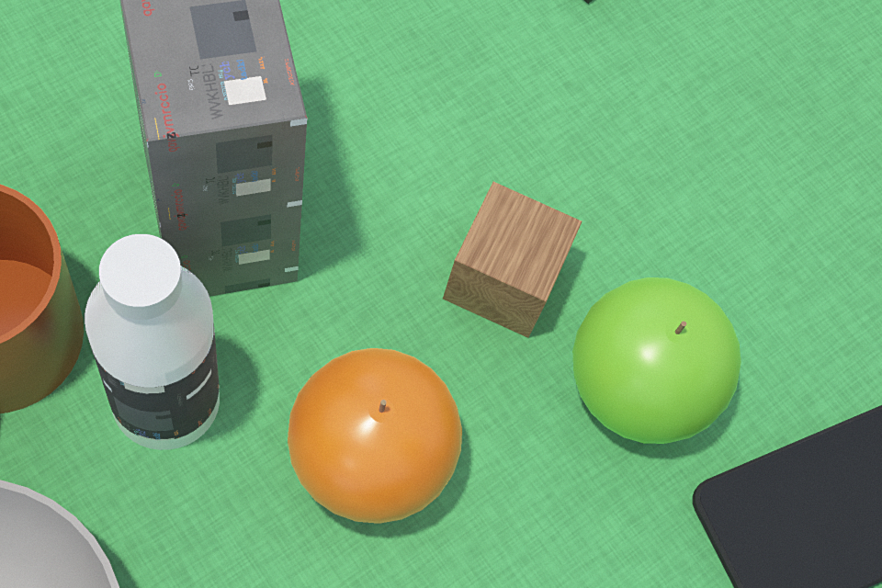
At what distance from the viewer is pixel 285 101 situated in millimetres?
526

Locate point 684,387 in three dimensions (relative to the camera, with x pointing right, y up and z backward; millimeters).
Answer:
(109, -42, -601)

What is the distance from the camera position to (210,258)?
2.038 ft

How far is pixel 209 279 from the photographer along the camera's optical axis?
0.64m

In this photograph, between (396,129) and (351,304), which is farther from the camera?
(396,129)

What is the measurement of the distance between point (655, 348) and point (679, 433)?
44 mm

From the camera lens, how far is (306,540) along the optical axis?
0.62 m

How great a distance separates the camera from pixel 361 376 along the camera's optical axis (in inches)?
22.88

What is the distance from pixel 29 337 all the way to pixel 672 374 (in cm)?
28.1

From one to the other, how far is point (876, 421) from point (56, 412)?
0.40 meters

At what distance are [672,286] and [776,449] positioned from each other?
0.347ft

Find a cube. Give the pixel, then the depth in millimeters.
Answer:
(511, 259), 637 millimeters

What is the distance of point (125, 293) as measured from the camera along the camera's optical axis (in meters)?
0.50

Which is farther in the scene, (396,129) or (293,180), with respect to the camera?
(396,129)

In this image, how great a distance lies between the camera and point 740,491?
0.65m

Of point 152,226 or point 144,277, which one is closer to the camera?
point 144,277

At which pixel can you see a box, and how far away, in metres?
(220, 136), 0.522 metres

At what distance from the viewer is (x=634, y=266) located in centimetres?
69.7

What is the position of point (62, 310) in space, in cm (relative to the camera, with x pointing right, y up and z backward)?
(-16.7, -0.7, -59.0)
